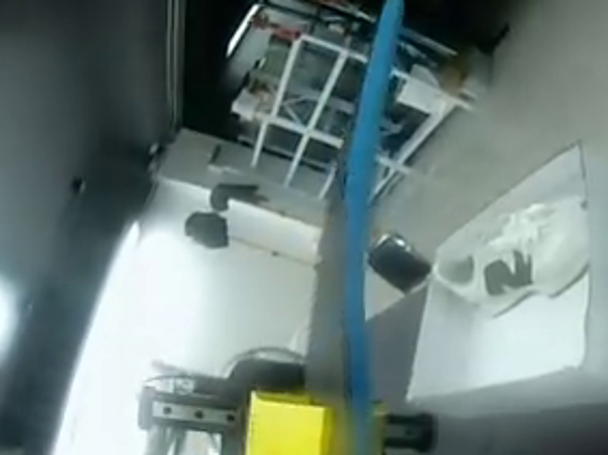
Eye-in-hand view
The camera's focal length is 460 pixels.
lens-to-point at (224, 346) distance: 4.51 m
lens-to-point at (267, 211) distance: 5.12 m
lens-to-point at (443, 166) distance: 3.46 m
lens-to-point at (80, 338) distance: 4.25 m
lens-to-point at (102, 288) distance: 4.49 m
